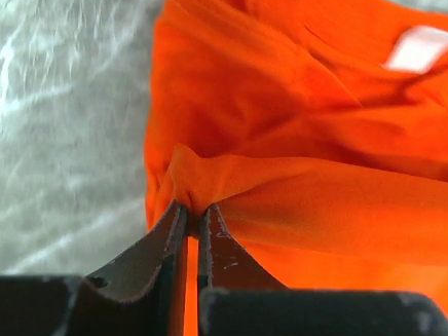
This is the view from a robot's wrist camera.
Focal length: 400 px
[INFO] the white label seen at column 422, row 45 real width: 1.3 inches
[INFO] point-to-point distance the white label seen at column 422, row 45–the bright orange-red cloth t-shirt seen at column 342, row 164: 3.3 inches
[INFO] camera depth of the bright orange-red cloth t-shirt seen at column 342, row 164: 6.7 inches
